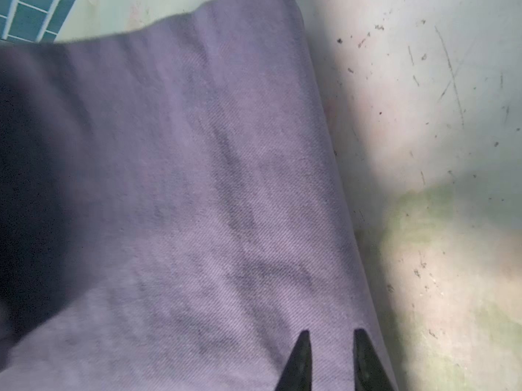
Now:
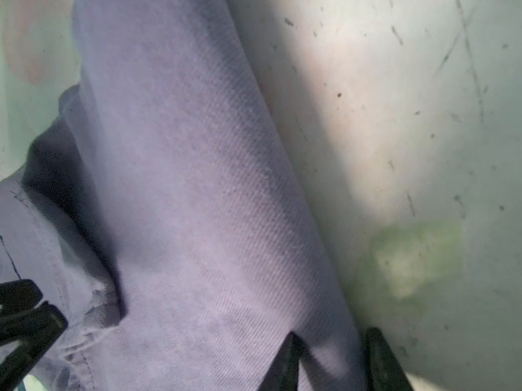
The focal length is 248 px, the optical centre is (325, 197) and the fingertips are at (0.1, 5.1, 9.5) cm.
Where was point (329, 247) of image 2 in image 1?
[370, 208]
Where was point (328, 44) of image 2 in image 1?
[374, 84]
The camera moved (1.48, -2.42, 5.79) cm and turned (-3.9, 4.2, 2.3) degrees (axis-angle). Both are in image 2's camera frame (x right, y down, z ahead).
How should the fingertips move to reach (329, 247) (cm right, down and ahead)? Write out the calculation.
In image 1: (370, 208)
Lens distortion: small
Without the rotation = (370, 208) rotated by (3.9, -4.2, -2.3) degrees = (351, 190)
Parallax in y = 190 - 247 = -57 px
Pixels from centre = 190 - 197 = -7 px
Depth = (focal length · move down - pixels from centre · move ahead) / parallax = (248 · (-2.42) - (-7) · 5.79) / (-57) = (-600.16 - (-40.53)) / (-57) = -559.63 / (-57) = 9.8 cm
Right of the camera = (x - centre x) · depth / focal length = (329 - 325) · 9.8 / 248 = 0.2 cm
Down from the camera = (y - centre y) · depth / focal length = (247 - 197) · 9.8 / 248 = 2.0 cm
Offset = (right, down, depth) - fingertips = (0.2, 2.0, 9.8) - (0.1, 5.1, 9.5) = (0.1, -3.1, 0.3) cm
Between the fingers? no
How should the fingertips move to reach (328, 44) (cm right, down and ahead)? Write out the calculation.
In image 1: (374, 84)
Lens distortion: small
Without the rotation = (374, 84) rotated by (3.9, -4.2, -2.3) degrees = (352, 63)
Parallax in x = 352 - 328 = 24 px
Pixels from centre = 352 - 325 = 27 px
Depth = (focal length · move right - pixels from centre · move ahead) / parallax = (248 · 1.48 - 27 · 5.79) / 24 = (367.04 - 156.33) / 24 = 210.71 / 24 = 8.8 cm
Right of the camera ≈ 0.1 cm
Down from the camera ≈ -5.1 cm
Offset = (right, down, depth) - fingertips = (0.1, -5.1, 8.8) - (0.1, 5.1, 9.5) = (0.0, -10.2, -0.7) cm
Between the fingers? no
